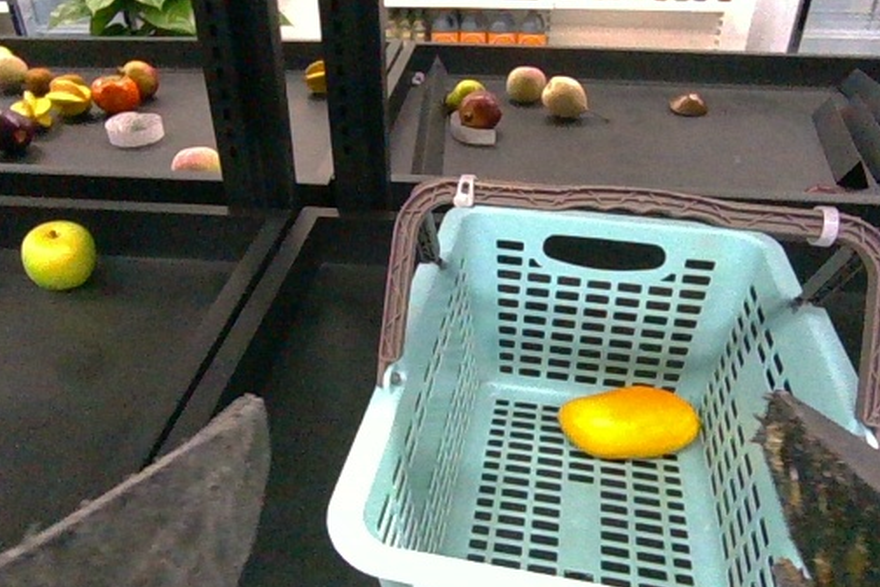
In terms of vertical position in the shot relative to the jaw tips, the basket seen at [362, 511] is further down.
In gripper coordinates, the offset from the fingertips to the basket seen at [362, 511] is 5 cm to the left, 22 cm down and 17 cm forward.
